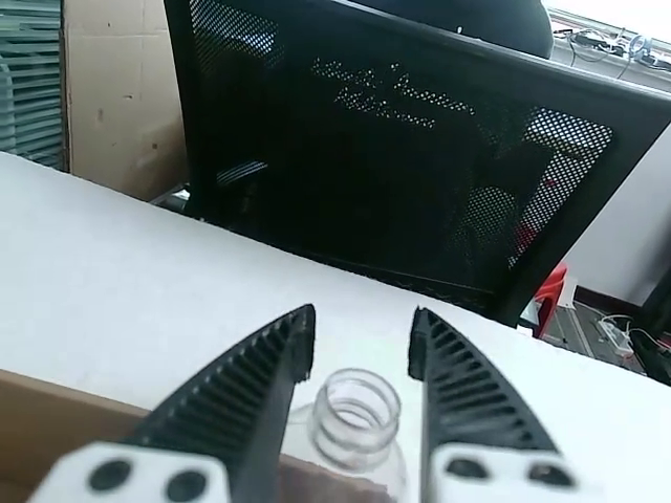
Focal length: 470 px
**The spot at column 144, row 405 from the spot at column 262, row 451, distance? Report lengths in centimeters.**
about 16.1 cm

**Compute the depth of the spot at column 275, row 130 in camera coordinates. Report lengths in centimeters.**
about 46.5 cm

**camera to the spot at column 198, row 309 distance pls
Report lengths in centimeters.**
about 29.8 cm

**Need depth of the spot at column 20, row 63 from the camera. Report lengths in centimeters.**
about 87.3 cm

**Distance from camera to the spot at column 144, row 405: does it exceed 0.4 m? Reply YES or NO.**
NO

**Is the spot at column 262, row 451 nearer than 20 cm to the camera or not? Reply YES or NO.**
YES

